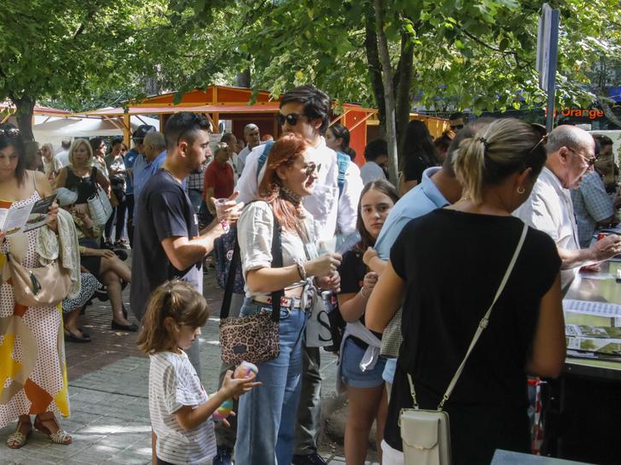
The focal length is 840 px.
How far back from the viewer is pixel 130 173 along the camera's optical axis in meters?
14.8

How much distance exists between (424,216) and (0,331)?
3.30 metres

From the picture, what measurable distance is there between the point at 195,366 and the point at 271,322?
0.97 meters

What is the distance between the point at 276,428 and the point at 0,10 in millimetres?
8393

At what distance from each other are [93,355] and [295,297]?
404cm

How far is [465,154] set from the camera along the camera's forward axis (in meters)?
2.59

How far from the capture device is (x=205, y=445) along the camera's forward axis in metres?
3.65

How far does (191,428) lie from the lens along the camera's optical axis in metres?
3.56

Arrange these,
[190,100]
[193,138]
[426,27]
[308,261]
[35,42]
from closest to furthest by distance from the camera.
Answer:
[308,261] → [193,138] → [426,27] → [35,42] → [190,100]

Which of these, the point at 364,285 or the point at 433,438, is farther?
the point at 364,285

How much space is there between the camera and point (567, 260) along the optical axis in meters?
4.42

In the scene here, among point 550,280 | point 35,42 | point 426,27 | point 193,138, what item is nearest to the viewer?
point 550,280

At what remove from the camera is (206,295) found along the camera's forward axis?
32.8ft

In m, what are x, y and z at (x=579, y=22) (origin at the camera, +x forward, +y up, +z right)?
(9.34, 2.25, 2.86)

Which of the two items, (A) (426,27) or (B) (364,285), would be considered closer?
(B) (364,285)

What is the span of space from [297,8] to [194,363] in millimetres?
3005

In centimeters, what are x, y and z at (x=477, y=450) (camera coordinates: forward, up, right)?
(259, -66, 50)

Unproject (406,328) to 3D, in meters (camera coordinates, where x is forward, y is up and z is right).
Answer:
(2.68, -0.30, 0.30)

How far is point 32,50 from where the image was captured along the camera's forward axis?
10683mm

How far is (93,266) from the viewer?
8.02 meters

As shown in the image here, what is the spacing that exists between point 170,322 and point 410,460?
1364 millimetres

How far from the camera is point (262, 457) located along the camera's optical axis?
3.64m

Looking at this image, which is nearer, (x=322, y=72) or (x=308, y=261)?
(x=308, y=261)
